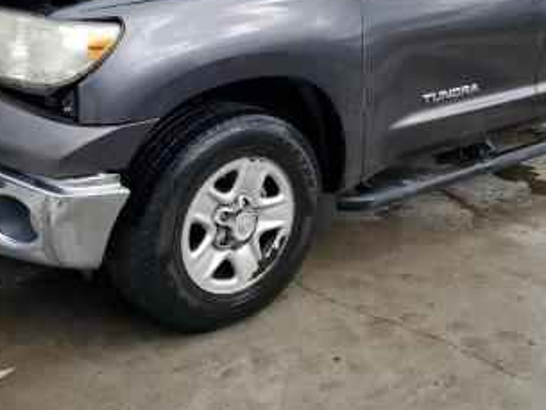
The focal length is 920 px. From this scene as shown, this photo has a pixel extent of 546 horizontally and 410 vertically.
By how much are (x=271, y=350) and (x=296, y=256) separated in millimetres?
358

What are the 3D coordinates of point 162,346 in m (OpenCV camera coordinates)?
(-0.38, 0.48, 3.25)

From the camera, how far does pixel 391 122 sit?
3.54m

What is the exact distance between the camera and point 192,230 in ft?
10.2

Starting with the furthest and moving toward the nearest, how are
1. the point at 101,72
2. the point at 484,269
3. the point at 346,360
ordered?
1. the point at 484,269
2. the point at 346,360
3. the point at 101,72

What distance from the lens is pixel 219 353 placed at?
10.5ft

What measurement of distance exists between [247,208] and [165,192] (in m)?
0.37

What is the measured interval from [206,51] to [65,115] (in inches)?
18.7

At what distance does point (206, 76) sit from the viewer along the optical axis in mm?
2899

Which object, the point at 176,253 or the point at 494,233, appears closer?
the point at 176,253

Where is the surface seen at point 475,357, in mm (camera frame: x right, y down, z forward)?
(715, 535, 3257)

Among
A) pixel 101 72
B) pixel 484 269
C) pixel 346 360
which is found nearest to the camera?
pixel 101 72

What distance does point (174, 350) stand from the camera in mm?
3229

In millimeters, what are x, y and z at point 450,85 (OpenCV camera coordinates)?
(730, -492, 3708)

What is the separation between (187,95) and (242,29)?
11.4 inches

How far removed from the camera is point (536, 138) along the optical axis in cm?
526

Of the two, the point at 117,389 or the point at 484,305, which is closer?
the point at 117,389

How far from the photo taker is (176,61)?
2815mm

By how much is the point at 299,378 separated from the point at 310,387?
0.06m

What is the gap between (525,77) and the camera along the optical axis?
4059 mm

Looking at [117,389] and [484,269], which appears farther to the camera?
[484,269]

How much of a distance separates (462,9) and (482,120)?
545 mm

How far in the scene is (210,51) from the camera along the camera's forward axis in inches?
113
